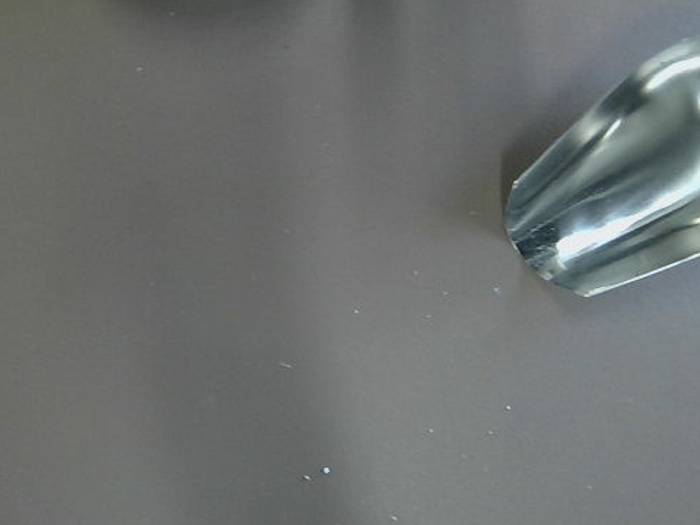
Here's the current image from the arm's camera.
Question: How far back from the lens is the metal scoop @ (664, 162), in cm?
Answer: 31.7 centimeters

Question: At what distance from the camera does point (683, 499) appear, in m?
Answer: 0.354 meters

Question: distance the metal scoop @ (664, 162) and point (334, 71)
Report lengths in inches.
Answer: 6.7 inches

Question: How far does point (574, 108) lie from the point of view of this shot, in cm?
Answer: 34.0 centimeters

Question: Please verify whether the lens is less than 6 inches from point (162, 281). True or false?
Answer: False

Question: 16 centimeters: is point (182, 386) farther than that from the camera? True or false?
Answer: True

